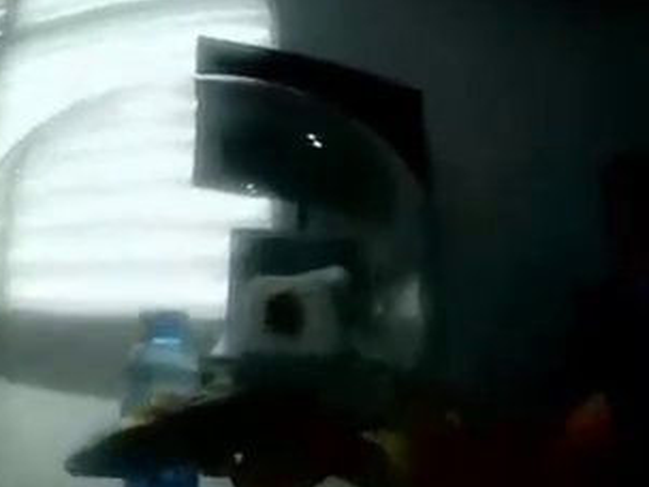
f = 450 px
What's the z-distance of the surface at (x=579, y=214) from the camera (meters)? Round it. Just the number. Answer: 1.3
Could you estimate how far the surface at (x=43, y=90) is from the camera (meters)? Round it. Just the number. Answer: 1.4
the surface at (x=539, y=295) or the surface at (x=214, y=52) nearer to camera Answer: surface at (x=214, y=52)
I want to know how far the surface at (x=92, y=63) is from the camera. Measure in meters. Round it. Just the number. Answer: 1.4
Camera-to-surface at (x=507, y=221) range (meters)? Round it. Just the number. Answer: 1.3
